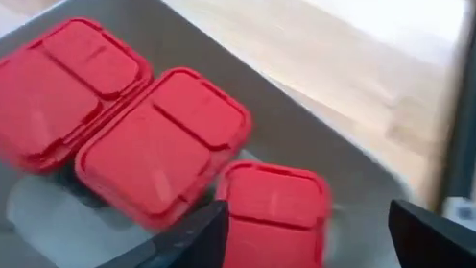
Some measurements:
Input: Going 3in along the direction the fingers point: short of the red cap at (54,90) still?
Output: No
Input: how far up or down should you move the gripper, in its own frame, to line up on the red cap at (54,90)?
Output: Up: 3.6cm
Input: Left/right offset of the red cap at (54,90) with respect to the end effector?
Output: Left: 10.9cm
